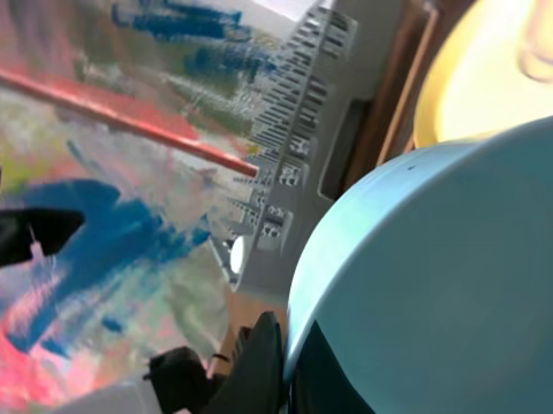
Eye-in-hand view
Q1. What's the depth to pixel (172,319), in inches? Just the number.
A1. 42.1

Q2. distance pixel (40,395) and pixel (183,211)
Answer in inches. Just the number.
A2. 24.9

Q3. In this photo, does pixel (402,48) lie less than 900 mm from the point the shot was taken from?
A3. yes

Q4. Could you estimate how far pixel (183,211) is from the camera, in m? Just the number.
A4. 1.039

